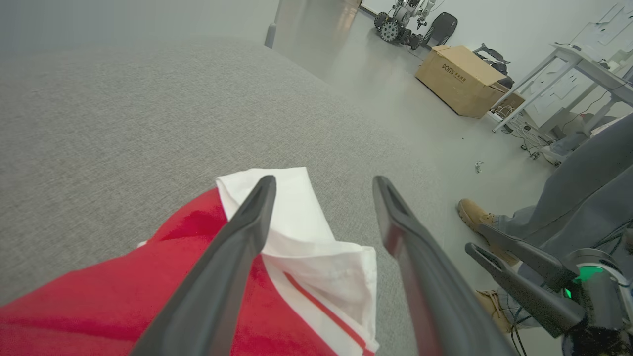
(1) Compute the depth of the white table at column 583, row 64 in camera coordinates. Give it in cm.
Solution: 182.6 cm.
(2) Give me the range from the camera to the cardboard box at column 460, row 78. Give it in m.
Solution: 1.935 m.
